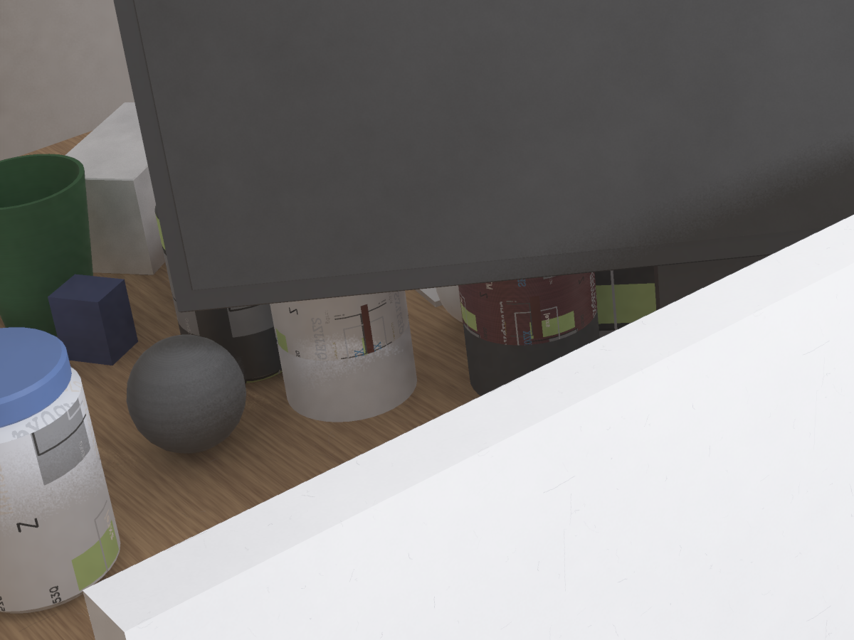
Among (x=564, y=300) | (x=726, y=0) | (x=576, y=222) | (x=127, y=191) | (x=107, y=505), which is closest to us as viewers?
(x=726, y=0)

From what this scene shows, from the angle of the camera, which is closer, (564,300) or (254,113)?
(254,113)

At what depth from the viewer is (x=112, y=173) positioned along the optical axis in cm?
115.4

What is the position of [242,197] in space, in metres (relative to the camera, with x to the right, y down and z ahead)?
(-0.084, -0.056, 0.800)

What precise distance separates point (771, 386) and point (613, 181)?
33.2cm

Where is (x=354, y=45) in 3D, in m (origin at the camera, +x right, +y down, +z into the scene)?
(-0.032, -0.120, 0.765)

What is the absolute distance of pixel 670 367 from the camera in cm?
44.6

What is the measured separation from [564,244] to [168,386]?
0.25 metres

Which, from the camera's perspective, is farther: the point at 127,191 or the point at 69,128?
the point at 69,128

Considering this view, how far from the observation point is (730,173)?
2.599 ft

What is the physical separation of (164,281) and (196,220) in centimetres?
36.7

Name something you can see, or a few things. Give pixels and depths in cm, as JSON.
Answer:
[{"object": "ball", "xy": [186, 394], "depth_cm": 93.2}, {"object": "cup", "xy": [40, 235], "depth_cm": 107.2}]

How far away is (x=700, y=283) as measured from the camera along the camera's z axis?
830 millimetres

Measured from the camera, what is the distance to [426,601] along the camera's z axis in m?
0.42

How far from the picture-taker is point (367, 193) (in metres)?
0.80

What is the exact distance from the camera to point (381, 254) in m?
0.81

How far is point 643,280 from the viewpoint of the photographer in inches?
39.51

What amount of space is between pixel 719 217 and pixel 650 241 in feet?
0.11
